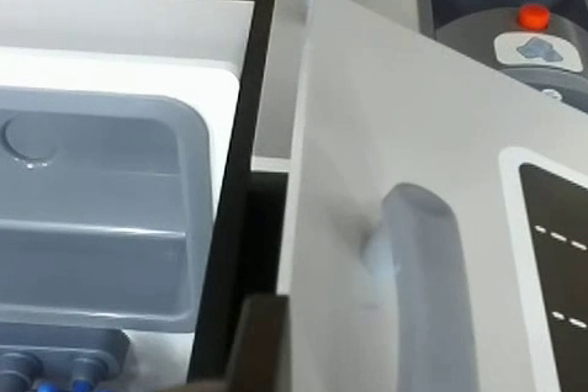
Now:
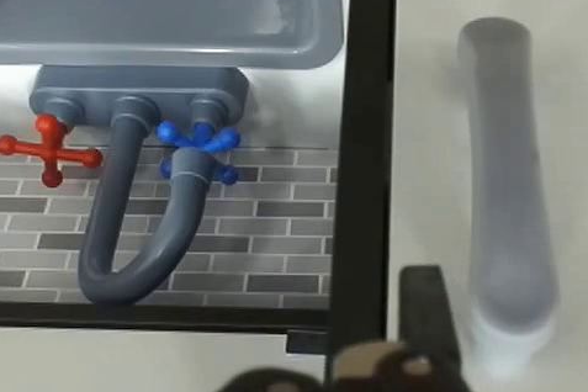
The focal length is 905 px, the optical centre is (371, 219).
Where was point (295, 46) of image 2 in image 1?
[173, 313]
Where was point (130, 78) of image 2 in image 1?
[17, 335]
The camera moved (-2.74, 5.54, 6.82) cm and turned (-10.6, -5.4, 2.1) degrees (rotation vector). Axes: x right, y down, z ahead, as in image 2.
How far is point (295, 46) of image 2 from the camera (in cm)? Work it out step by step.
In image 1: (173, 313)
Lens distortion: small
With the camera's turn undone = (173, 313) rotated by (10.6, 5.4, -2.1) degrees = (262, 150)
Parallax in y = 150 - 46 = 104 px
Pixels from centre = 150 - 219 = -69 px
Depth = (focal length × move down - pixels from centre × move ahead) / parallax = (905 × 5.54 - (-69) × 6.82) / 104 = (5013.7 - (-470.58)) / 104 = 5484.28 / 104 = 52.7 cm
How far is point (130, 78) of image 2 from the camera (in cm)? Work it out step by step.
In image 1: (17, 335)
Lens distortion: small
With the camera's turn undone = (17, 335) rotated by (10.6, 5.4, -2.1) degrees = (116, 177)
Parallax in y = 177 - 78 = 99 px
Pixels from centre = 177 - 219 = -42 px
Depth = (focal length × move down - pixels from centre × move ahead) / parallax = (905 × 5.54 - (-42) × 6.82) / 99 = (5013.7 - (-286.44)) / 99 = 5300.14 / 99 = 53.5 cm
